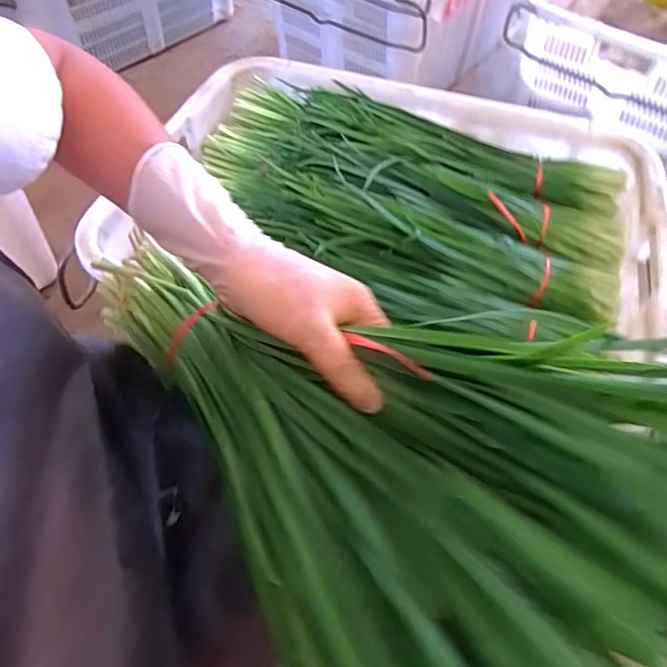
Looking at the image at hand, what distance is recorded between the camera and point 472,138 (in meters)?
0.765

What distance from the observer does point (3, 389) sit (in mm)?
288

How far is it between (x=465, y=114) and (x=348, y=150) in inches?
7.85

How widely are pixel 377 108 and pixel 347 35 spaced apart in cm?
40.3

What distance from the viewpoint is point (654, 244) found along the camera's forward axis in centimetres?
61.3

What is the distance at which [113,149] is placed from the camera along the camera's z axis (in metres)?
0.362

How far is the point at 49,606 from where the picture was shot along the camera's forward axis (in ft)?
1.039

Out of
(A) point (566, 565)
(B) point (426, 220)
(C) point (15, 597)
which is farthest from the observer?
(B) point (426, 220)

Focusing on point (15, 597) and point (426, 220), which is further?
point (426, 220)

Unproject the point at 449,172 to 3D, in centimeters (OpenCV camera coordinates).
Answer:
(16.6, -23.1, 72.6)

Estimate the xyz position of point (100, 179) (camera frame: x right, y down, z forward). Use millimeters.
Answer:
(-169, -116, 387)

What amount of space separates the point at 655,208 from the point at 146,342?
0.597 meters

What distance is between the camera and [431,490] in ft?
0.929

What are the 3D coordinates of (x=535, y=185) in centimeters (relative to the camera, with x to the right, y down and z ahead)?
(29.1, -21.5, 73.4)

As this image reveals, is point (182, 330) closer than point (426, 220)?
Yes

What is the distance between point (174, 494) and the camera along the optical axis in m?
0.442

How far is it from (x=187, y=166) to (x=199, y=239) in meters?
0.060

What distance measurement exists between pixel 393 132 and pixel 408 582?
62.1 cm

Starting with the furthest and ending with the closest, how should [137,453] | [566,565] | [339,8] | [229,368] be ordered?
[339,8] > [137,453] > [229,368] > [566,565]

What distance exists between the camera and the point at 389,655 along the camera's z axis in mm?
265

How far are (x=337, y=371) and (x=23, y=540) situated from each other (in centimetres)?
18.1

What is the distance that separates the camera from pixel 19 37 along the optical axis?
1.068ft
